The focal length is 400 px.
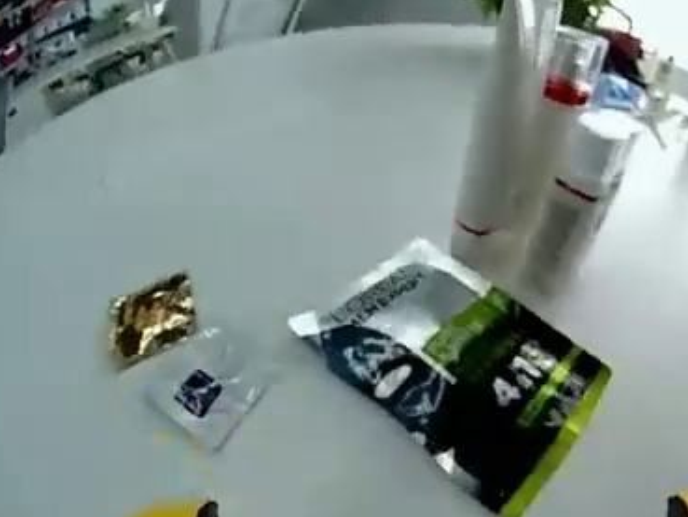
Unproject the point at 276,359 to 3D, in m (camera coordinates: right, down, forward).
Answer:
(-0.038, 0.054, 0.211)

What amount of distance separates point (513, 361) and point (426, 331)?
53 millimetres

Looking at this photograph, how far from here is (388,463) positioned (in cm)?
16.5

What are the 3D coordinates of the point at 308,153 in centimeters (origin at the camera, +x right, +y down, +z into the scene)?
(-3.9, -10.6, 39.1)

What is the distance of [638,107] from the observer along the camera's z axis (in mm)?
652

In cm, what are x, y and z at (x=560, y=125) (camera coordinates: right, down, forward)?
(12.6, -8.8, 20.8)

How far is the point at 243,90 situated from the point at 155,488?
56.7 centimetres

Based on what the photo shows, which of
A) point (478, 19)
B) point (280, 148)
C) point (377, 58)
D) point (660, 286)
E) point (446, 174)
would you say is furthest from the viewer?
point (478, 19)

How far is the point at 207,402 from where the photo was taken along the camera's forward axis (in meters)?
0.192

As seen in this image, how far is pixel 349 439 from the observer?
0.574 ft

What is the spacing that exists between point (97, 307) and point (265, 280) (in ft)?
0.435

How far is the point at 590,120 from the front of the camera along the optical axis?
0.180 metres

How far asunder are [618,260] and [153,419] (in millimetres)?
355

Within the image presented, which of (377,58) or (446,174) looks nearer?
(446,174)

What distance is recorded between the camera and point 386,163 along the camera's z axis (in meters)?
0.373

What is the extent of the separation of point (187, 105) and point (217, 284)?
428 millimetres

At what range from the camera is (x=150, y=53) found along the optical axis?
2952 millimetres

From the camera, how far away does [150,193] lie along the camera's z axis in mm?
356

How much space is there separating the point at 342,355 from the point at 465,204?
11.6cm

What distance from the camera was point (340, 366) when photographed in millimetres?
202

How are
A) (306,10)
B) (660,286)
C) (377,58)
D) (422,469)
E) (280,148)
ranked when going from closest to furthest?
(422,469)
(660,286)
(280,148)
(377,58)
(306,10)

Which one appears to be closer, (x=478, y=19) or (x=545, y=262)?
(x=545, y=262)

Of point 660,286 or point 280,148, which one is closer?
point 660,286
